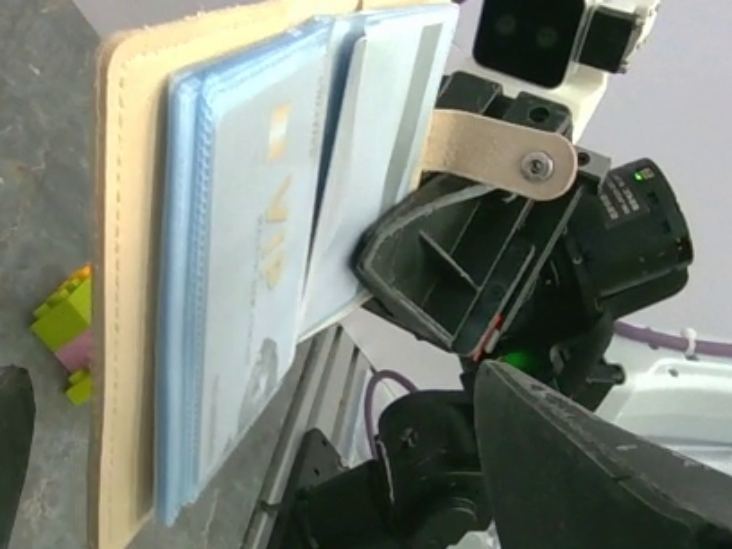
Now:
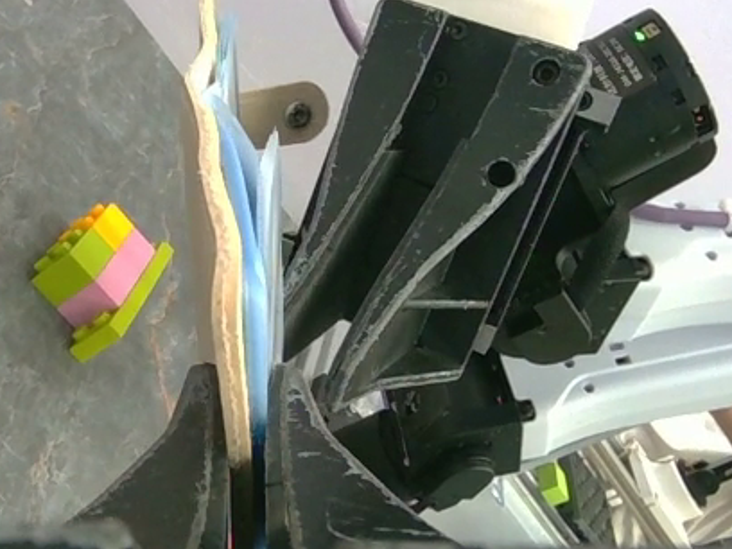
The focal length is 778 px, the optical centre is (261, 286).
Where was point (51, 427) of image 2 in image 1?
[45, 465]
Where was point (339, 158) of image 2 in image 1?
moved
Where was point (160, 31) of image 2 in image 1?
hidden
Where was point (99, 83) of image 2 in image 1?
hidden
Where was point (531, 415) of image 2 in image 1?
hidden
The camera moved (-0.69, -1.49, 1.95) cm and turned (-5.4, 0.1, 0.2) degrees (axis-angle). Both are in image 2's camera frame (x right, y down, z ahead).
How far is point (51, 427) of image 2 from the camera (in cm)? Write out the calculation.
Match in image 1: (45, 465)
Lens distortion: small
With the camera's turn undone = (45, 465) rotated by (5.4, -0.1, -0.2) degrees = (48, 390)
Parallax in y = 390 − 427 = -37 px
Pixels from centre = 390 − 286 = 104 px
Depth = (focal length × move down − pixels from centre × move ahead) / parallax = (778 × (-1.49) − 104 × 1.95) / (-37) = (-1159.22 − 202.8) / (-37) = -1362.02 / (-37) = 36.8 cm
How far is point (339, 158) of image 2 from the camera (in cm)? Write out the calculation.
Match in image 1: it moved, so can't triangulate
Estimated depth ≈ 21.4 cm
